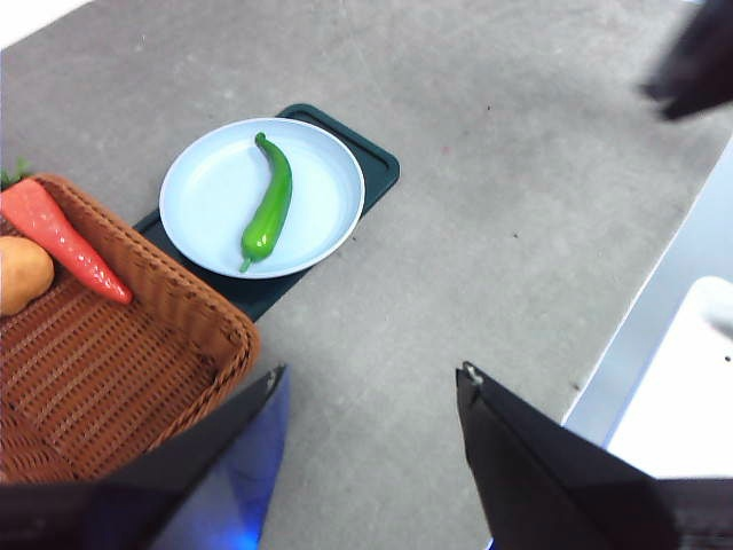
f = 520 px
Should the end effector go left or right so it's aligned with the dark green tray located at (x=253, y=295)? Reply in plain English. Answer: With respect to the fingers, the dark green tray is located on the left.
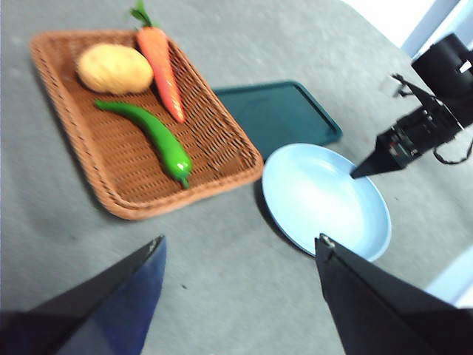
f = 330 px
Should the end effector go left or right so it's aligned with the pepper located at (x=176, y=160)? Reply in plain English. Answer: With respect to the fingers, the pepper located at (x=176, y=160) is located on the left.
